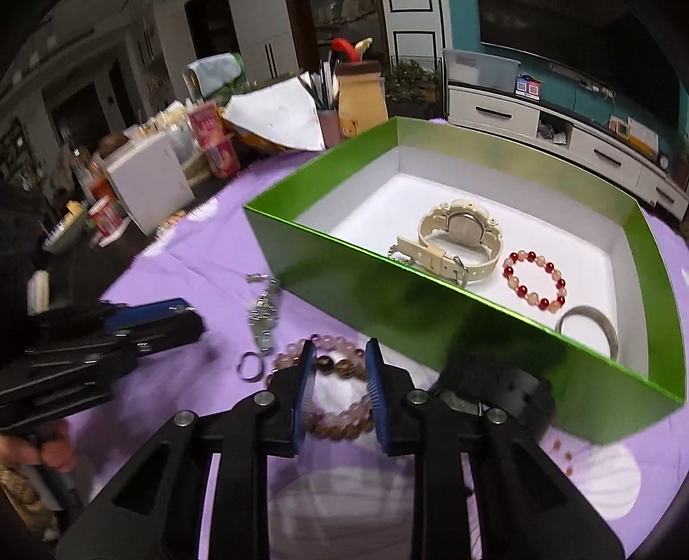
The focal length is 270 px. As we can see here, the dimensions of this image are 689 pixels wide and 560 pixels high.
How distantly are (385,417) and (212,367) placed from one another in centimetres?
13.4

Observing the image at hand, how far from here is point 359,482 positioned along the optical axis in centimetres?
10.6

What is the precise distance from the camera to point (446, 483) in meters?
0.046

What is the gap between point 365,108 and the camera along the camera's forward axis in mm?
297

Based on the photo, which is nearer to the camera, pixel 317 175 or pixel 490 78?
pixel 317 175

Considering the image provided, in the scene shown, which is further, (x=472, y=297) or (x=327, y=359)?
(x=327, y=359)

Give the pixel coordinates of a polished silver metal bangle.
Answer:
(592, 325)

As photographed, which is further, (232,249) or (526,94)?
(526,94)

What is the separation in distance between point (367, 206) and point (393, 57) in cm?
205.1

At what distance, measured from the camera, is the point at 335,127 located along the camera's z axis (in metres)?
0.351

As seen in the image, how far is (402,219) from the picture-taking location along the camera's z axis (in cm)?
23.6

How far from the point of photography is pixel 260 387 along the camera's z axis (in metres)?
0.149

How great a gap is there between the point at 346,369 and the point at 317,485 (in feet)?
0.228

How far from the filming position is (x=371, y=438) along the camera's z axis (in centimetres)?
12.2

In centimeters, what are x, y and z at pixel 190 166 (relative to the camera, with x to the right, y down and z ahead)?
(-26.2, -19.7, 37.8)

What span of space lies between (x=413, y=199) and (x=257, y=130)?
22.2 cm

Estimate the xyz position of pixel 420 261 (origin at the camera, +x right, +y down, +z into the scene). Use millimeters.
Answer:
(58, -13, 189)

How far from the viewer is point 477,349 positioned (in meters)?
0.102

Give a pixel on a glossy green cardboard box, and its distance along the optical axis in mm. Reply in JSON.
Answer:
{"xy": [452, 318], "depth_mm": 101}
